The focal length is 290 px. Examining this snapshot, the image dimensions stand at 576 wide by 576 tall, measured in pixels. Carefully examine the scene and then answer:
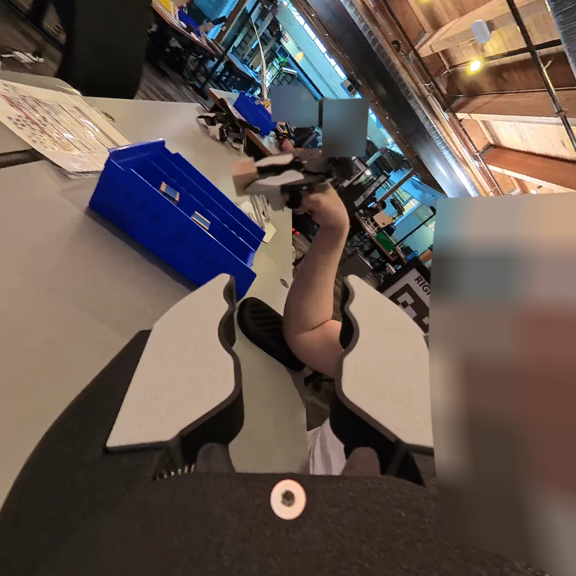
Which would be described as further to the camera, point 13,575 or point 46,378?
point 46,378

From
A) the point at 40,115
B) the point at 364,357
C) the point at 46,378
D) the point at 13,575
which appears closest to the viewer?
the point at 13,575

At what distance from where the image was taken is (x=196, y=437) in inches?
2.52

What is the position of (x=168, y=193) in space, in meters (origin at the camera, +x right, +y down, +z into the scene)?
(-0.240, -0.189, 0.598)

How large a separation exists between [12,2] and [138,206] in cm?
341.7

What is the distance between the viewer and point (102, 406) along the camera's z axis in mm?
68

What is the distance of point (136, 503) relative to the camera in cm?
4.8

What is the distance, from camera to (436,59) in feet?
16.653

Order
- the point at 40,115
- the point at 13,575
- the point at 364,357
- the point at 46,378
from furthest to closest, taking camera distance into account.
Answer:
the point at 40,115 > the point at 46,378 > the point at 364,357 > the point at 13,575

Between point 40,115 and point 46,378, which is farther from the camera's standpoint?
point 40,115

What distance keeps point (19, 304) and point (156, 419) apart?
1.113ft

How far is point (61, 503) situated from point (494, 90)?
21.010 feet

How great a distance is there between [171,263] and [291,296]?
0.745 ft

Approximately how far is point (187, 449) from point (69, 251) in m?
0.424

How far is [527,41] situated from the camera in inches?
105.83

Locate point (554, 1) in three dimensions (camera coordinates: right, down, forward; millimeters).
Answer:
(1697, -1812, 1881)

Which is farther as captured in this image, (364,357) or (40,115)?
(40,115)

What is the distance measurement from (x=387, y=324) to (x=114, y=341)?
0.353m

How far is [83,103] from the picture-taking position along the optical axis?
671 millimetres

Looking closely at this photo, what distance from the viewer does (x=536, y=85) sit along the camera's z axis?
3.783m

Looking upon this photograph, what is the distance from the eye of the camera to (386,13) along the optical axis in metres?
4.918

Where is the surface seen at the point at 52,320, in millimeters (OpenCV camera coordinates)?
(-251, 36, 314)

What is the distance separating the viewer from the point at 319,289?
554 mm
